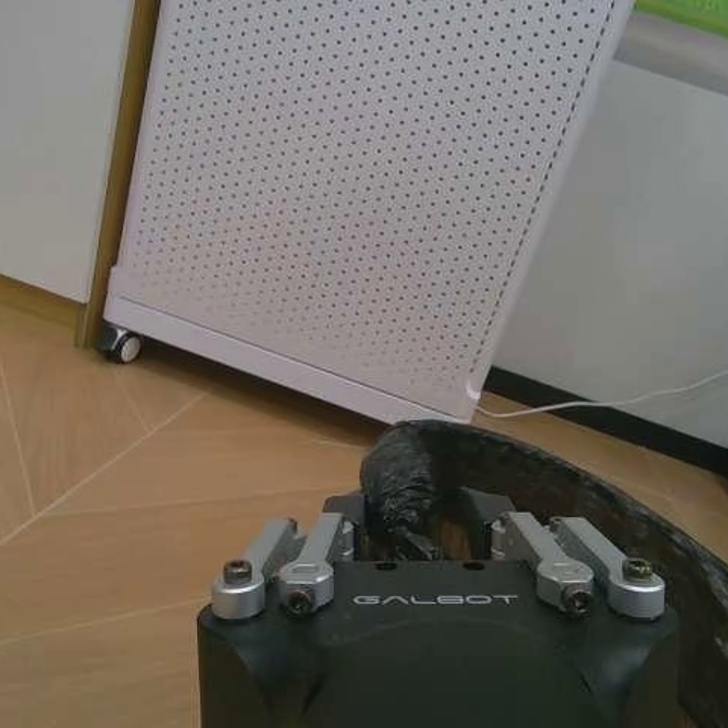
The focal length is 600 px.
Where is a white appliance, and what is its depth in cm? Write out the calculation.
Position in the image: (351, 163)
Endpoints: (138, 143), (546, 218)
Span in pixels = sqrt((546 - 138)^2 + (218 - 143)^2) = 415 px
Physical span ≈ 54.9 cm
Depth = focal length * physical span / span in pixels = 600 * 54.9 / 415 = 79.4 cm
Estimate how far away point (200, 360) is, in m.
0.993
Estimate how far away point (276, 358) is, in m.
0.860
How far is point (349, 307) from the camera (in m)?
0.822
